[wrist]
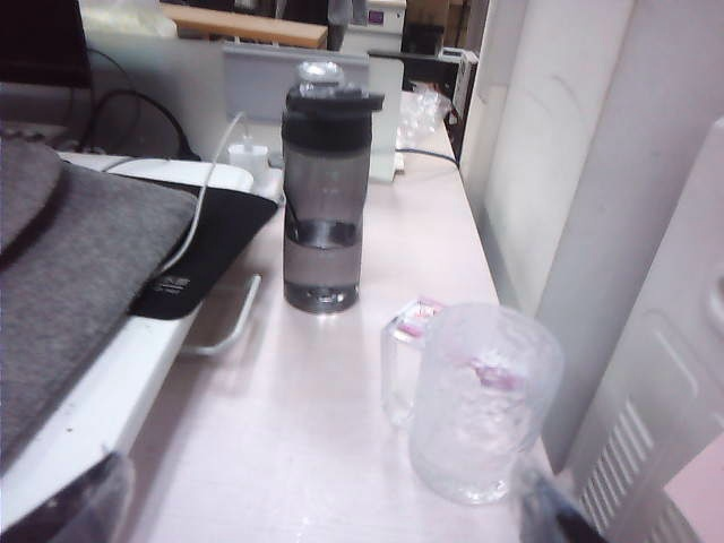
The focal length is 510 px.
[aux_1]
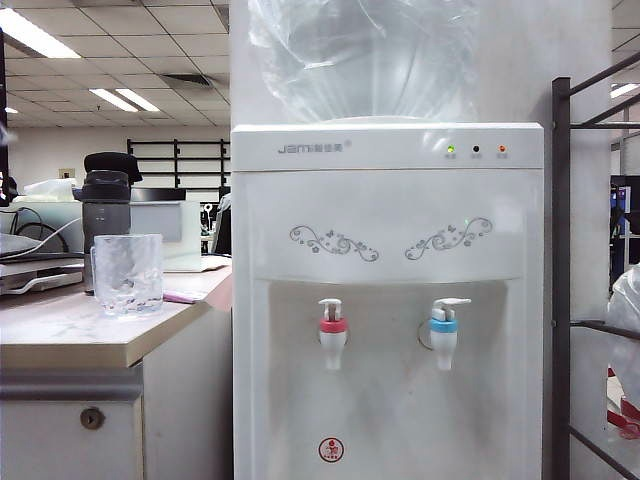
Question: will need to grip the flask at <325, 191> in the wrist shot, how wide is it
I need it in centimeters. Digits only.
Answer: 6.9

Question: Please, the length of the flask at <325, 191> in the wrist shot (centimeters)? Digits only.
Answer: 20.5

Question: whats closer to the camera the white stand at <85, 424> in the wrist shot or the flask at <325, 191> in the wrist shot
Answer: white stand

